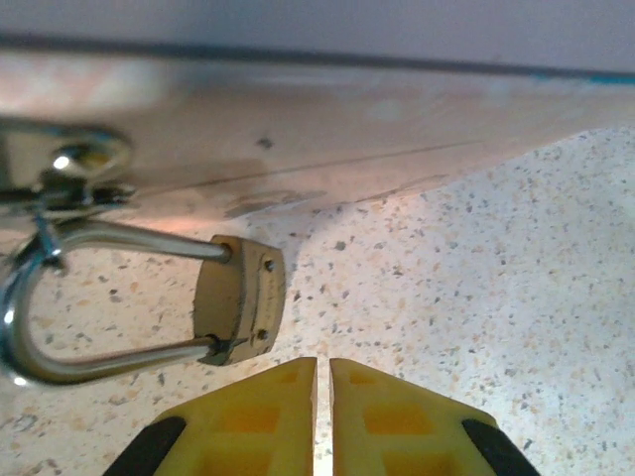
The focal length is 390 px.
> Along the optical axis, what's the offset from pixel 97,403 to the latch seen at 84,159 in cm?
approximately -5.8 cm
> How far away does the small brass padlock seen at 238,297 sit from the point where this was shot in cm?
approximately 8.7 cm
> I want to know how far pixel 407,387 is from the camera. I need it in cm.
approximately 7.4 cm
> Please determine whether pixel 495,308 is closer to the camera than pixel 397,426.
nope
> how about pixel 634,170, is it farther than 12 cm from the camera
yep
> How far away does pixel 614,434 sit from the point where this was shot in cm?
approximately 17.3 cm
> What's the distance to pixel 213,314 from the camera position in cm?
approximately 8.9 cm
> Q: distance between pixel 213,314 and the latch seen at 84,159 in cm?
approximately 5.8 cm
